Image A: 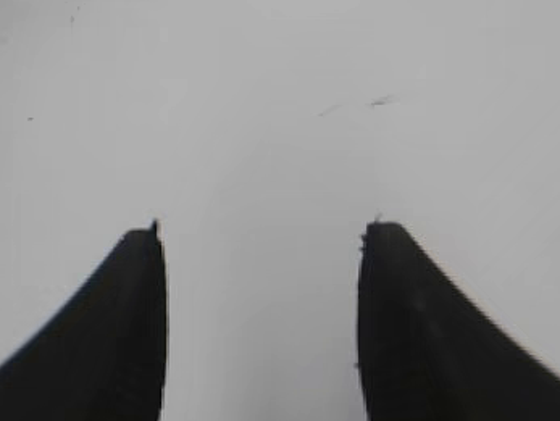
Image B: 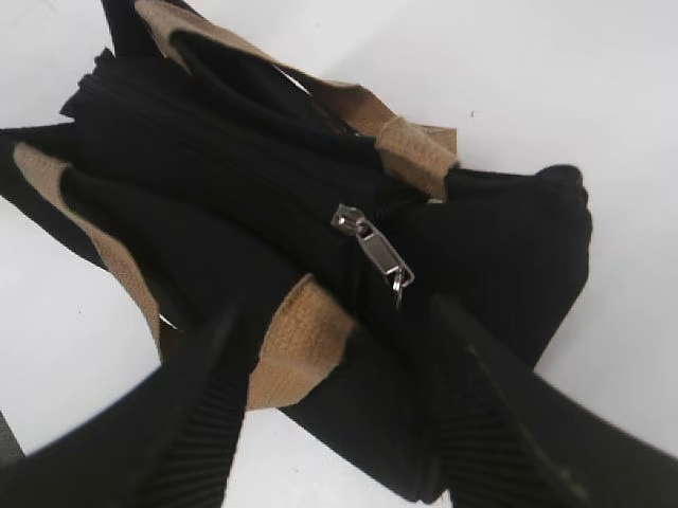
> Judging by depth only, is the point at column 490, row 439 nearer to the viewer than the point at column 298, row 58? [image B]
Yes.
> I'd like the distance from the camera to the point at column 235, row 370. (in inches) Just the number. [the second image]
4.2
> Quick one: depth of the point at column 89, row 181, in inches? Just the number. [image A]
14.6
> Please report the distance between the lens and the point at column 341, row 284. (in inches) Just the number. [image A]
13.9
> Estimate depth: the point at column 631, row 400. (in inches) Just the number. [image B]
11.6
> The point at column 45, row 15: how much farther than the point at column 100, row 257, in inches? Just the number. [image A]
2.6
